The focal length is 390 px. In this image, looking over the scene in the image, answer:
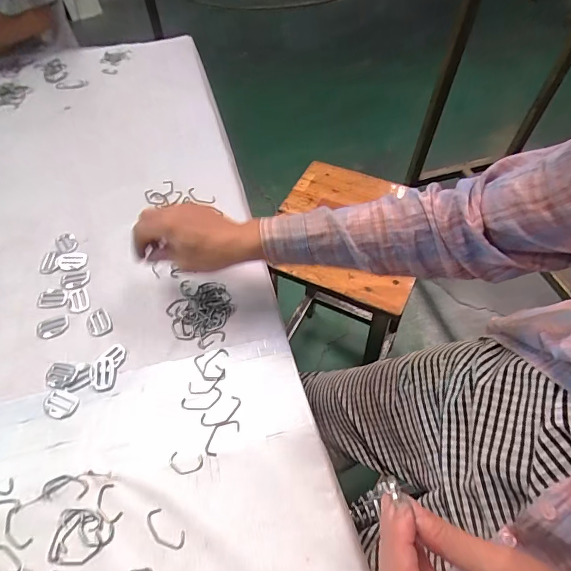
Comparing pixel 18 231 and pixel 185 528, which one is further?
pixel 18 231

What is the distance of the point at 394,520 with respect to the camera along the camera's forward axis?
0.710 feet

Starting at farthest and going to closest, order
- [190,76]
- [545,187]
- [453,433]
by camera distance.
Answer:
[190,76]
[453,433]
[545,187]

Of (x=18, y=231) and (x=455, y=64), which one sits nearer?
(x=18, y=231)

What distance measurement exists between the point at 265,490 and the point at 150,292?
26.0cm

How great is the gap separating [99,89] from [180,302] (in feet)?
1.708

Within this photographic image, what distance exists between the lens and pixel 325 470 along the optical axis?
35.9 cm

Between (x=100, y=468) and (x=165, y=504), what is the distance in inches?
2.83

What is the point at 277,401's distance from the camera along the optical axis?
39.4cm

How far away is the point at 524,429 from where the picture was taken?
0.342 metres

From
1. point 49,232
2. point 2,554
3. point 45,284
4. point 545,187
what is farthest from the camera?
point 49,232

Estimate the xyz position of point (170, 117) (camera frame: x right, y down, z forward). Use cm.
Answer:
(-19.7, -28.8, 66.3)

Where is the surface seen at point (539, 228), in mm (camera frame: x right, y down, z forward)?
(197, -44, 300)

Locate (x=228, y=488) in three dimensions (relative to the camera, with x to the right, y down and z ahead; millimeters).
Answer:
(-51, 183, 349)

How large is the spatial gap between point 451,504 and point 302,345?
2.939ft

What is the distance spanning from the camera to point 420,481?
0.475 metres

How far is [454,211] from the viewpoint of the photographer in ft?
1.132

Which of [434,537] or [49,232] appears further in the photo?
[49,232]

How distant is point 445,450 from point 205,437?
251 millimetres

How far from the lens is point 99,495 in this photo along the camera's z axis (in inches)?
13.71

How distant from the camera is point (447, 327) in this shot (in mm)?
1334

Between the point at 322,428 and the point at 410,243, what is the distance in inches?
14.48

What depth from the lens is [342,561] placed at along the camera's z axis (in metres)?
0.318
